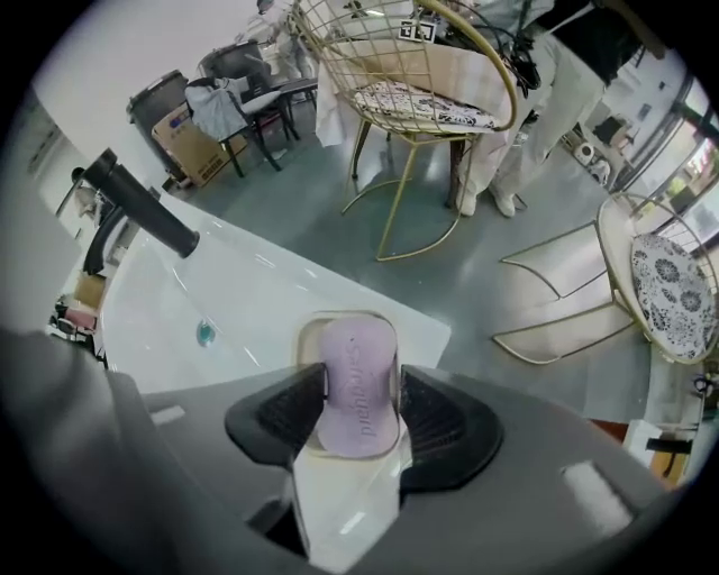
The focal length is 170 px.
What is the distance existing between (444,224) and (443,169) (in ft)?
1.61

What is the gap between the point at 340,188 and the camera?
34.05 inches

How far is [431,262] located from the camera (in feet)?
2.25

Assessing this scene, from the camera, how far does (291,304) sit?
0.14m

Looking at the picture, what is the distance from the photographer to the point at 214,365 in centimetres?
12.7

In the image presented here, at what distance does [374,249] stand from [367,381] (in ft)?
2.17

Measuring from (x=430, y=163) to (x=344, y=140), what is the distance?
60.3cm

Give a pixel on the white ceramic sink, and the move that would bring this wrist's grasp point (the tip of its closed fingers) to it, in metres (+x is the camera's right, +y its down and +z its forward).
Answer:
(224, 310), offset (-0.139, -0.025, 0.042)

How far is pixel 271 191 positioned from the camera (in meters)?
0.90

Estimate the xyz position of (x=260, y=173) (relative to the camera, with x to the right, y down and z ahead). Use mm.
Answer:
(-747, -796, 990)

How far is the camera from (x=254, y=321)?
0.459 feet

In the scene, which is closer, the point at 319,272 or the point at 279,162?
the point at 319,272

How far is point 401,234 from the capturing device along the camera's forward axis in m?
0.74

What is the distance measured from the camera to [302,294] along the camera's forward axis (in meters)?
0.14

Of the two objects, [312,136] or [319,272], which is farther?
[312,136]

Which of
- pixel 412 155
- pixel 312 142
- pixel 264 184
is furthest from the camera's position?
pixel 312 142

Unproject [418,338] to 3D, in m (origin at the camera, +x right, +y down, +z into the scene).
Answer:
(0.043, 0.043, 0.127)

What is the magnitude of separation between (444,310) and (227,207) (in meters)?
1.39
